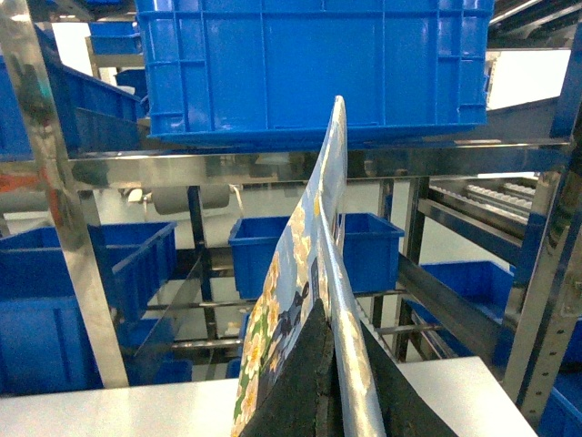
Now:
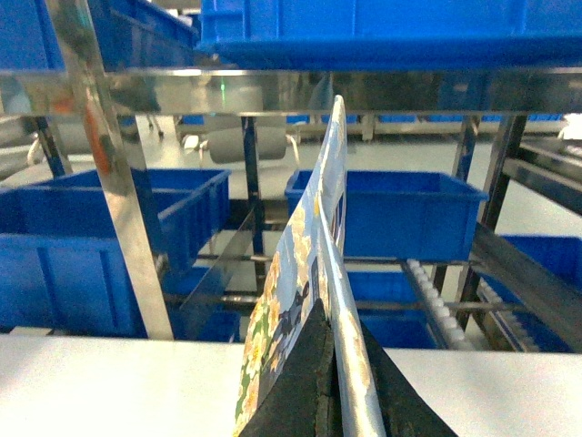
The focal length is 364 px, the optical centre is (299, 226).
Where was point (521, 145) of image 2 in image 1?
[430, 186]
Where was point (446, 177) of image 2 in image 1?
[372, 217]
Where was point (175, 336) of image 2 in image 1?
[130, 384]
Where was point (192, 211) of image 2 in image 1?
[140, 264]
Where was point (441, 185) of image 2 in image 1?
[369, 224]
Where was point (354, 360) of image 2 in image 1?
on the gripper
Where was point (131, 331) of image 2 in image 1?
[85, 385]
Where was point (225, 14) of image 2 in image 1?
[168, 114]
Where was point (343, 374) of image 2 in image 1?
on the gripper
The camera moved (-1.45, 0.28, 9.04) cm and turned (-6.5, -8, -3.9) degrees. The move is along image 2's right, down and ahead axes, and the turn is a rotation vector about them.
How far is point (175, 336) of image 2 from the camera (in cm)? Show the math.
Same point in image 1: (130, 384)
Lens distortion: small
Without the rotation = (130, 384) rotated by (6.5, 8, 3.9) degrees = (186, 321)
Parallax in y = 321 − 336 = -15 px
Pixels from centre = 321 − 226 = 95 px
Depth = (focal length × move down − pixels from centre × move ahead) ÷ parallax = (364 × 0.28 − 95 × 9.04) ÷ (-15) = (101.92 − 858.8) ÷ (-15) = -756.88 ÷ (-15) = 50.5 cm
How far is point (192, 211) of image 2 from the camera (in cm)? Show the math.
Same point in image 1: (140, 264)
Lens distortion: small
Without the rotation = (140, 264) rotated by (6.5, 8, 3.9) degrees = (197, 213)
Parallax in x = 197 − 192 = 5 px, too small to triangulate
Depth by eye ≈ 83.7 cm
